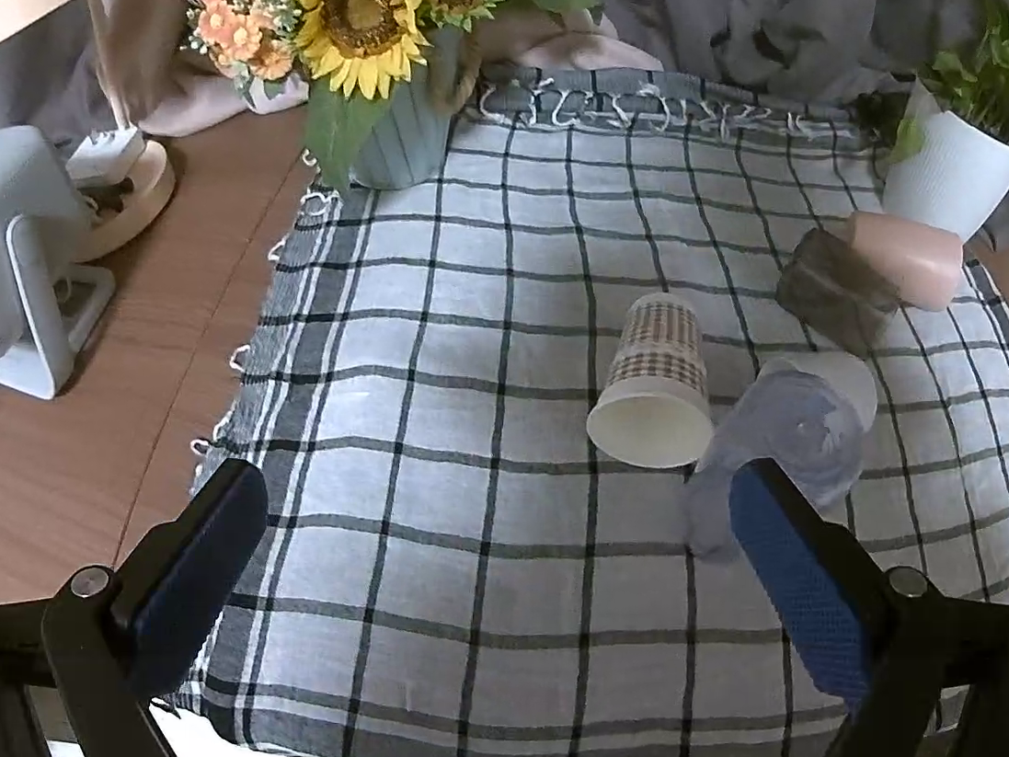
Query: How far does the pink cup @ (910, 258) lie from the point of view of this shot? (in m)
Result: That's 0.379 metres.
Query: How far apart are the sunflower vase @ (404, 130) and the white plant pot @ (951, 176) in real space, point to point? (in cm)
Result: roughly 50.5 centimetres
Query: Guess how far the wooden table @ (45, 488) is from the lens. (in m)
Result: Maybe 0.310 metres.
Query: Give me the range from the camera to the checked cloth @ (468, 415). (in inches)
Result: It's roughly 14.2 inches from the lens.
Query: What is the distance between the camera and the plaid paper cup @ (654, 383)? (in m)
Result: Estimated at 0.295 metres.
